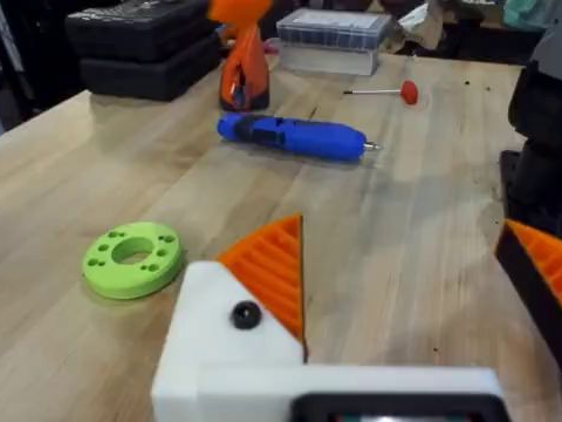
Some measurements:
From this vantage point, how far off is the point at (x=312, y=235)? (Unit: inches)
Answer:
around 17.4 in
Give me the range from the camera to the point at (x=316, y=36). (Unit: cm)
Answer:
around 79.7 cm
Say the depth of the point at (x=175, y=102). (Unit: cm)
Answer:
around 72.9 cm
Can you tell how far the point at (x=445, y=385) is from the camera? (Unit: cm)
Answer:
around 9.8 cm
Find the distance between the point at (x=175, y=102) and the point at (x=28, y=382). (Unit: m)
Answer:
around 0.513 m
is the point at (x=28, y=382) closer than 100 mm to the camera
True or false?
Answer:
false
